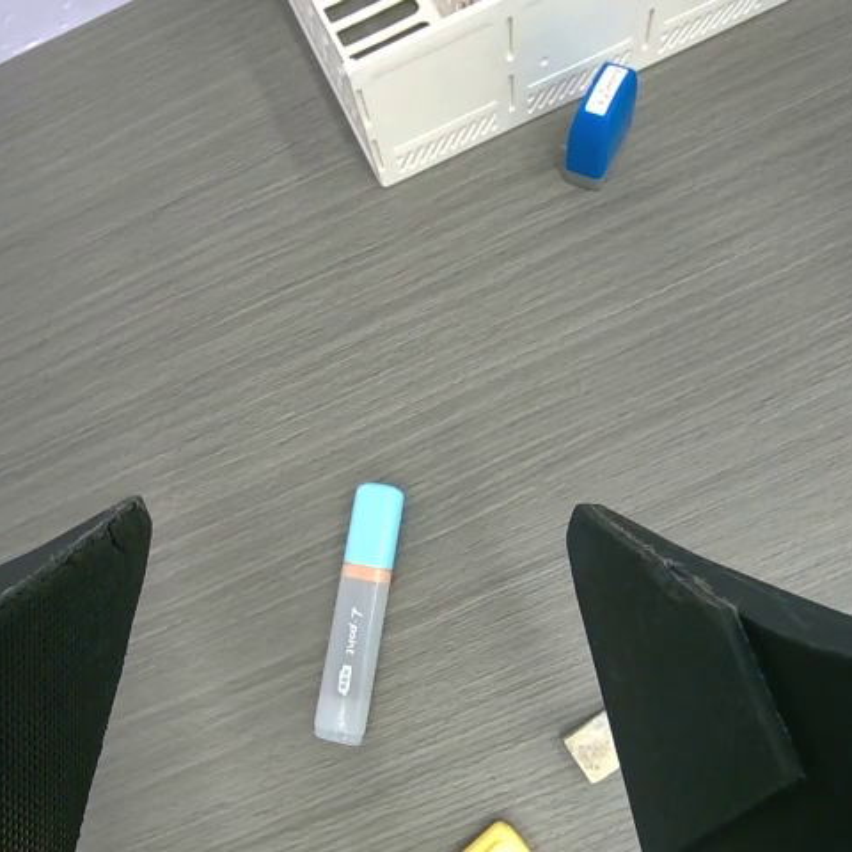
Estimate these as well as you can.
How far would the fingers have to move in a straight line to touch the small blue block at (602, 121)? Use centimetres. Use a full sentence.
The small blue block at (602, 121) lies roughly 27.7 centimetres from the fingertips.

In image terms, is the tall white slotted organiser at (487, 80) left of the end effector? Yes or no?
No.

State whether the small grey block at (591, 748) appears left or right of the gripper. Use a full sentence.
For alignment with the small grey block at (591, 748), the direction of travel is right.

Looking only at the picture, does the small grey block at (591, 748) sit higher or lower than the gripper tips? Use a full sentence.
In the picture, the small grey block at (591, 748) appears lower than the gripper tips.

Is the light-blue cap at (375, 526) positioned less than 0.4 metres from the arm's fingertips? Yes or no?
Yes.

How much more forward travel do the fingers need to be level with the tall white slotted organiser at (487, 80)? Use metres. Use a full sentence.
The remaining forward travel before the fingers are even with the tall white slotted organiser at (487, 80) is 0.290 metres.

